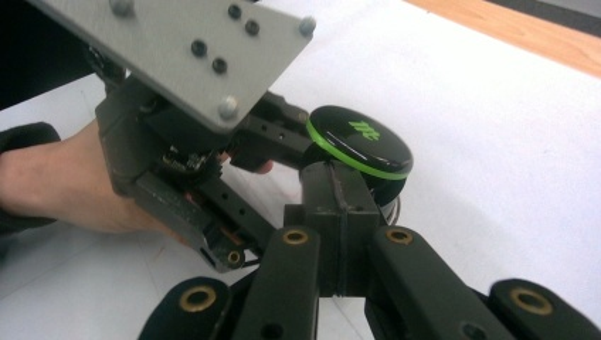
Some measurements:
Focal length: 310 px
I need the actual distance from the black lid located at (357, 142) to the spot at pixel (345, 123), not the on-screen one. Give it in inches. Return JSON.

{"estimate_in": 0.7}

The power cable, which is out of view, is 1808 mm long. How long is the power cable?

The power cable is 1808 mm long.

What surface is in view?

It is a white surface, with a strip of wood-like brown near the top right.

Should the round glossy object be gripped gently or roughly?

Gently

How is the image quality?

Slightly soft and grainy

Please tell me the depth of the black lid located at (357, 142) as seen from the camera. Give it in inches. Return JSON.

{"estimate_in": 4.7}

